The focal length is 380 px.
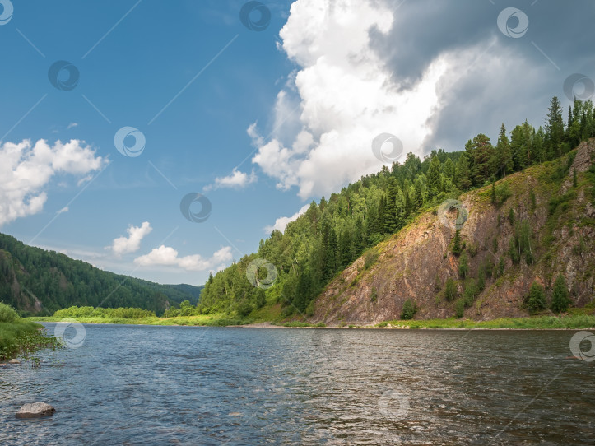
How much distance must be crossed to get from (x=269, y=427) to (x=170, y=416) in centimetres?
527

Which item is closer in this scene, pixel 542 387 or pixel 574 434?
pixel 574 434

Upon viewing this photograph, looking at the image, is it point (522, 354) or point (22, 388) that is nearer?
point (22, 388)

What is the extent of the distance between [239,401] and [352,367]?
1496 centimetres

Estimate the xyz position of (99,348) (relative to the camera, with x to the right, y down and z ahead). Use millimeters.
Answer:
(-28414, 18145, 56081)

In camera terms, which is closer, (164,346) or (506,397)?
(506,397)

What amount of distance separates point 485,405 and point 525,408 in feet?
5.75

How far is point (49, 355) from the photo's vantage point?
43.1 m

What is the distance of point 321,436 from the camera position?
15077 mm

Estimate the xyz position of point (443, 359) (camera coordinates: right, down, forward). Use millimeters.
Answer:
(14376, 13424, 37246)

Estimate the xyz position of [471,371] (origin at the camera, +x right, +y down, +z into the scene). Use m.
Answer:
(13.50, 11.59, 29.44)

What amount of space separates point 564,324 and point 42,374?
86950mm

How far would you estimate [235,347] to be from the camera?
5791 centimetres

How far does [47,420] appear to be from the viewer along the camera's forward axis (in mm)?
17715

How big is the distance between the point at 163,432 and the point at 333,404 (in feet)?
28.7

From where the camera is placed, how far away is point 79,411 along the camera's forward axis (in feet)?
63.6

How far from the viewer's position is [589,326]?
75.1 m

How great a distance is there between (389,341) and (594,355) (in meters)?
30.3

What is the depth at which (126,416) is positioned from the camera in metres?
18.6

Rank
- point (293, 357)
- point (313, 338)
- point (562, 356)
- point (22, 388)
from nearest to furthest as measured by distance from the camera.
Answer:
point (22, 388), point (562, 356), point (293, 357), point (313, 338)

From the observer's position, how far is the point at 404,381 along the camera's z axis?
2625 cm

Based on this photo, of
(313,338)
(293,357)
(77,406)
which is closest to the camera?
(77,406)

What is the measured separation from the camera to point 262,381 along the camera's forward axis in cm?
2817
